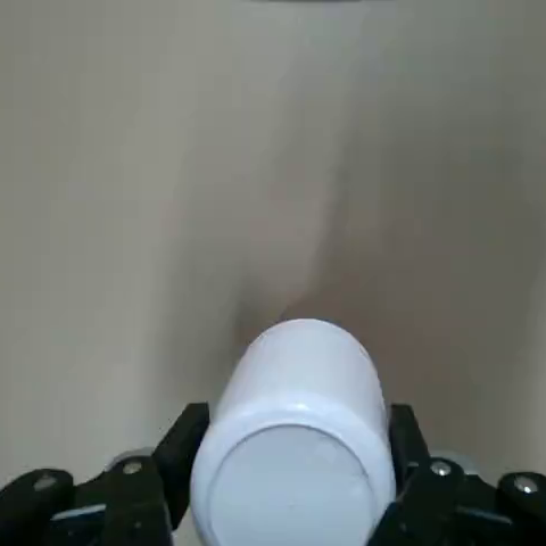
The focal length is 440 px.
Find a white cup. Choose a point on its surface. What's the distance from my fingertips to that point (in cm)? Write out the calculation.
Where the fingertips would meet: at (301, 422), depth ~ 15.6 cm
White cup: at (294, 471), depth ~ 11.9 cm
Forward = object depth - fingertip depth = 11.9 - 15.6 = -3.7 cm
Right of the fingertips ~ 0.0 cm
Down from the fingertips ~ 0.1 cm
Straight-line distance = sqrt(forward**2 + right**2 + down**2) = sqrt((-3.7)**2 + 0.0**2 + 0.1**2) = 3.7 cm
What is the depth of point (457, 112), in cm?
25.1
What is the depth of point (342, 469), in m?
0.12
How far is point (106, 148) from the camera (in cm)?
25.0
